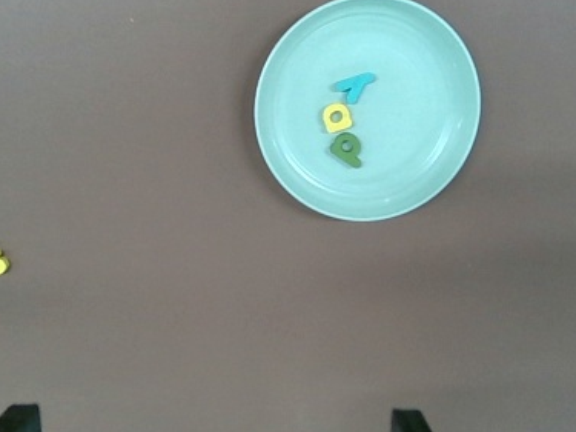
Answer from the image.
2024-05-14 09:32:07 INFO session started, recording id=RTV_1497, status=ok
Operator: From where this photo was taken, how far away is the green plate at pixel (426, 163)? (in centimetres) Roughly is fine.
Robot: 56 cm.
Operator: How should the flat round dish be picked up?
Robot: Grip it by the rim and keep it level so nothing on it slides off.
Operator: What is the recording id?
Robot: RTV_1497
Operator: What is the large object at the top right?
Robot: Plate
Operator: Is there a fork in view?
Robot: No, there is no fork in view.
